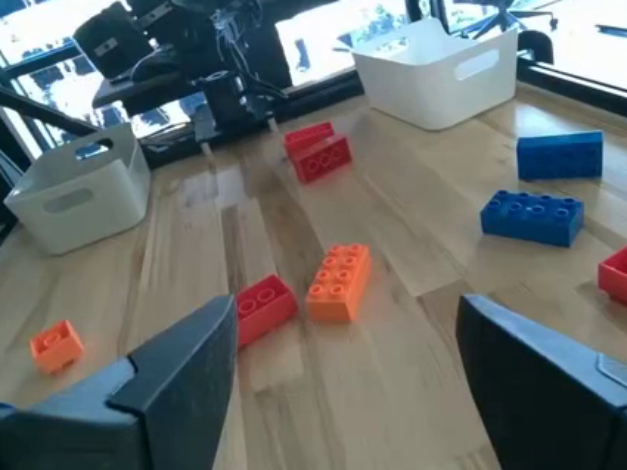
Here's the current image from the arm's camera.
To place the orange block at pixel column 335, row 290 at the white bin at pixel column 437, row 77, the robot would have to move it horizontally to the right in the image.
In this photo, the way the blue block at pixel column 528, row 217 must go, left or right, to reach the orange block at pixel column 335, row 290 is left.
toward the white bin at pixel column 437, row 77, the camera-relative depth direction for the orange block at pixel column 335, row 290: farther
